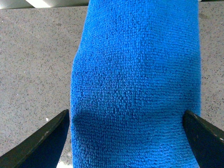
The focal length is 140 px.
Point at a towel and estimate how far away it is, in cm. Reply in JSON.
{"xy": [136, 80], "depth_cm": 8.9}
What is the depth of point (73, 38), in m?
0.29
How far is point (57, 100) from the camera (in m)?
0.28
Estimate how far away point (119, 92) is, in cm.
9.1
